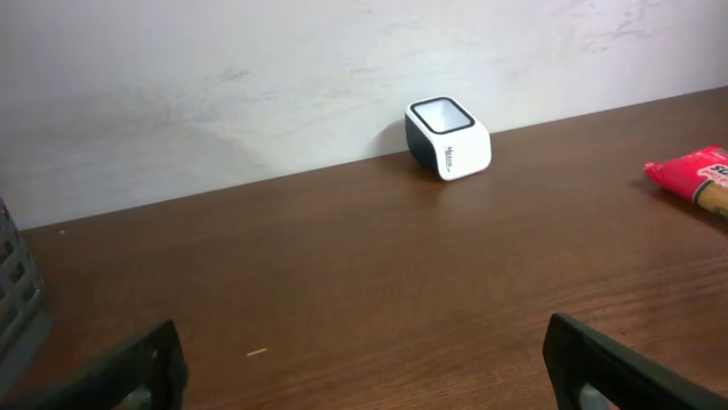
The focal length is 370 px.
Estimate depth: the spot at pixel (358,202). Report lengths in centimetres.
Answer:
about 51 centimetres
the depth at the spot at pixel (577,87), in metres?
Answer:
about 0.67 metres
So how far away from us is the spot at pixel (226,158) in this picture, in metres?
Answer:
about 0.60 metres
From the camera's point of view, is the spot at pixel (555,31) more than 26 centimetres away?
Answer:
yes
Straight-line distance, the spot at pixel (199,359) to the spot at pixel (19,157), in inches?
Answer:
about 19 inches
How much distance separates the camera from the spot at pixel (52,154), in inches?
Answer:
about 21 inches
